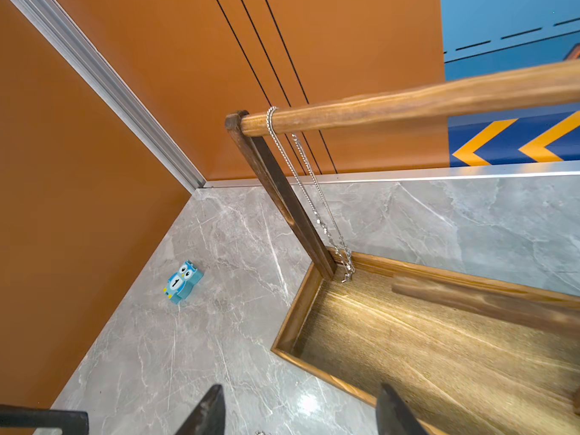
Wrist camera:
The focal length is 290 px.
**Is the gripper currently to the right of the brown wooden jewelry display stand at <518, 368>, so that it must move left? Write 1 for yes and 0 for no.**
0

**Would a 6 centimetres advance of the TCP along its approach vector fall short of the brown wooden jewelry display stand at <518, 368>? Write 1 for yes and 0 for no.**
1

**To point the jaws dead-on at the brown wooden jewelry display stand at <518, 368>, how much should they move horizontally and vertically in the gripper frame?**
20.5 centimetres to the right / 13.8 centimetres down

